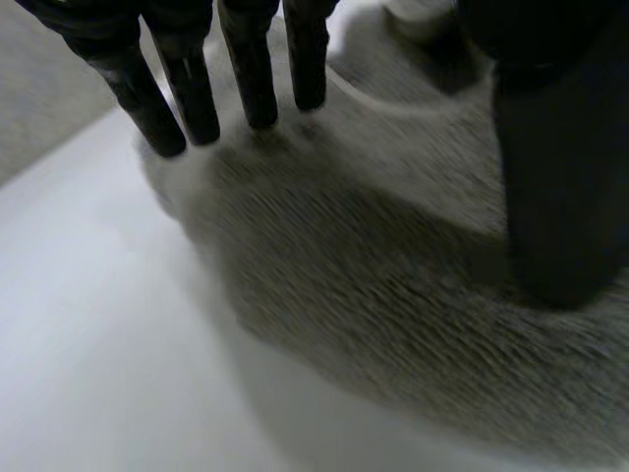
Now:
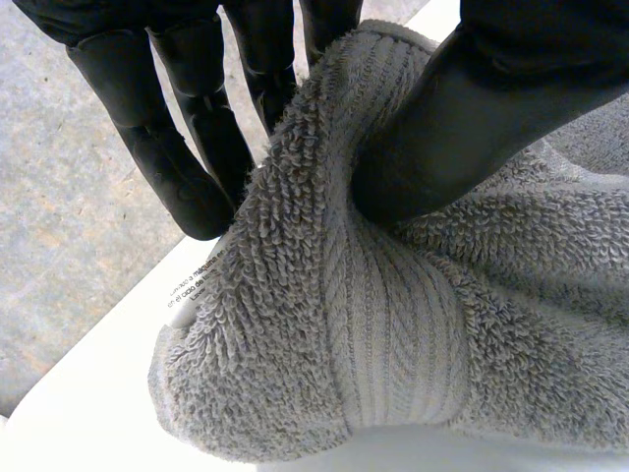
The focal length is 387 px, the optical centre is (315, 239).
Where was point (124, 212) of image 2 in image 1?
out of view
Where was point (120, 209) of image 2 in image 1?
out of view
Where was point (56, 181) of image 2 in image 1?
out of view
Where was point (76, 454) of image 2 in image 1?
out of view
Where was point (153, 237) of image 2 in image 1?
[20, 132]
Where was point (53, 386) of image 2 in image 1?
out of view
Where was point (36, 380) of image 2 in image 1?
out of view
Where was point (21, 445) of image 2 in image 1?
out of view
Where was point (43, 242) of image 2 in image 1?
out of view
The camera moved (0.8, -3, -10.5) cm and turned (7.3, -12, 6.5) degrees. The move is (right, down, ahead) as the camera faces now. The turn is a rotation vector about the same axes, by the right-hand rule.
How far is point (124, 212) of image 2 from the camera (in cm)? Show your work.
Same point in image 1: out of view, so can't triangulate
Depth ≈ 65.2 cm
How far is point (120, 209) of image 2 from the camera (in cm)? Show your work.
Same point in image 1: out of view, so can't triangulate
Depth ≈ 64.9 cm
